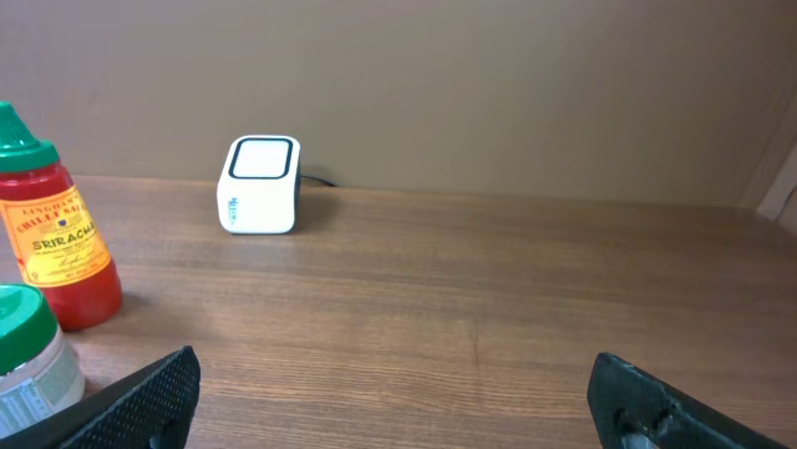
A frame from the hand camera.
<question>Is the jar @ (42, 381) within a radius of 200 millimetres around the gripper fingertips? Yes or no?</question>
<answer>No</answer>
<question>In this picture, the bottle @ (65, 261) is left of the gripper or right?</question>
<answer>left</answer>
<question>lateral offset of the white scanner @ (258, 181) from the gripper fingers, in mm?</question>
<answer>165 to the left</answer>
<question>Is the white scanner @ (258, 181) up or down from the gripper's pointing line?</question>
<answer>down</answer>
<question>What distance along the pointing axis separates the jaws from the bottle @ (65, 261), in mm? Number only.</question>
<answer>196</answer>
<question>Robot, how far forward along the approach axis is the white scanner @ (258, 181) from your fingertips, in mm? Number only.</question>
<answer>384</answer>
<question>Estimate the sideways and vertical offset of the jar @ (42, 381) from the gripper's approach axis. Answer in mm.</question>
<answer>216 to the left; 118 down</answer>
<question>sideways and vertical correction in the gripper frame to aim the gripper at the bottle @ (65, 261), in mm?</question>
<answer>257 to the left; 85 down</answer>
